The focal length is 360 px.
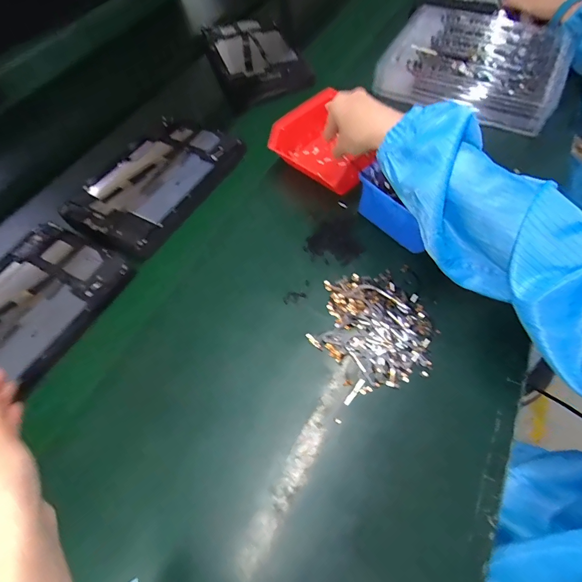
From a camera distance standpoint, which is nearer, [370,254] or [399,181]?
[399,181]

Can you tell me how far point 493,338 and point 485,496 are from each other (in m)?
0.15

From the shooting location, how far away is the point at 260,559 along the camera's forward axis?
32.3 centimetres

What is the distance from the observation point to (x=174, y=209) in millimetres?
479

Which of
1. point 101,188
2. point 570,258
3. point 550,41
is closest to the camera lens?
point 570,258

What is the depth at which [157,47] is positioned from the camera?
765mm

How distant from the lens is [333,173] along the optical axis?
51.8 centimetres

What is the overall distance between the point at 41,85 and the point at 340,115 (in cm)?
70.3

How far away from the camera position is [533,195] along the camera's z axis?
0.976 ft

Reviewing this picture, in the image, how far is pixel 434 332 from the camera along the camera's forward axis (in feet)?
1.28

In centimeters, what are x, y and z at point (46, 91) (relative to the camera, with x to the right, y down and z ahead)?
(-50.9, -41.4, 74.1)

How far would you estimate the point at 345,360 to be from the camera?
0.38m

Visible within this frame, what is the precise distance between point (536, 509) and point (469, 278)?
237mm

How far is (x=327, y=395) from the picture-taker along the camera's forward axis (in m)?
0.36

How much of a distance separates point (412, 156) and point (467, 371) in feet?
0.73

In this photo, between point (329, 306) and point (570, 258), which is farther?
point (329, 306)

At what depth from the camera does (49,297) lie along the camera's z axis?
1.371ft

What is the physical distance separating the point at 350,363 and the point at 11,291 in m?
0.40

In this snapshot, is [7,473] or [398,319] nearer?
[7,473]

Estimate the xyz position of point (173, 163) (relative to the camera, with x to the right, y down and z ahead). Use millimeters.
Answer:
(-175, -190, 530)

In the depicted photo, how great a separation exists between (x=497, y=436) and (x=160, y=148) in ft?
1.87

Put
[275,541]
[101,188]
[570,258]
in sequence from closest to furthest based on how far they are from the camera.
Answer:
[570,258] → [275,541] → [101,188]

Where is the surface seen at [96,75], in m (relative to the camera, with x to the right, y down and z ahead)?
(-0.419, -0.463, 0.767)
